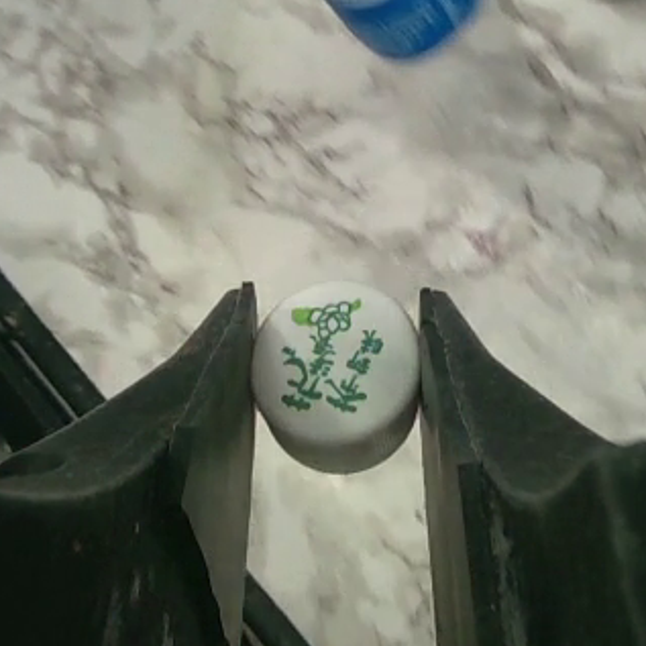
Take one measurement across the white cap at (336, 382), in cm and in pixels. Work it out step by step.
Actual size ~ 3.1 cm
Edges: (336, 282), (336, 471)
Apparent size = 471 - 282 = 189 px
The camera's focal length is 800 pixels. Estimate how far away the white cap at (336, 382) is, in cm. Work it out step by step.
Depth = focal length * actual size / apparent size = 800 * 3.1 / 189 = 13.1 cm
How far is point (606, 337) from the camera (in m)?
0.38
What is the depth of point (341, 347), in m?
0.13
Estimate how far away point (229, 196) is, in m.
0.50
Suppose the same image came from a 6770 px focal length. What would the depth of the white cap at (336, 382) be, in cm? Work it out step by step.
Depth = focal length * actual size / apparent size = 6770 * 3.1 / 189 = 111.0 cm
